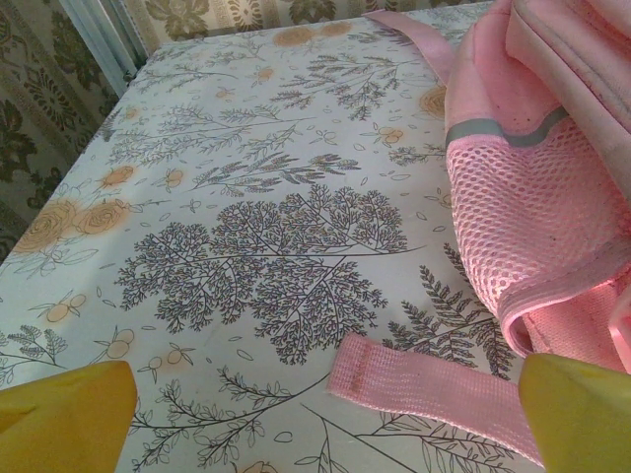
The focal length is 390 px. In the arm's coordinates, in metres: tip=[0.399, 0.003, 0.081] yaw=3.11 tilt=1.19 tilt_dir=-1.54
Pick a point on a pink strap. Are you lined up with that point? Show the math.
Pink strap: pixel (424, 389)
Going straight down, the gripper lands at: (350, 444)
Offset right in the picture ≈ 0.029 m
Offset up in the picture ≈ 0.018 m
Picture right, in the arm's axes = (cos(yaw), sin(yaw)) = (cos(3.11), sin(3.11)) = (-1.000, 0.032)
Picture up, in the arm's axes = (-sin(yaw), cos(yaw)) = (-0.032, -1.000)
Move = offset right × picture right + offset up × picture up = 0.029 × (-1.000, 0.032) + 0.018 × (-0.032, -1.000) = (-0.030, -0.017) m
Target = tip + move = (0.399, 0.003) + (-0.030, -0.017) = (0.369, -0.014) m
Distance to move = √((-0.030)² + (-0.017)²) = 0.034 m
Lined up (within 0.02 m)? 0.034 ≥ 0.02, so no
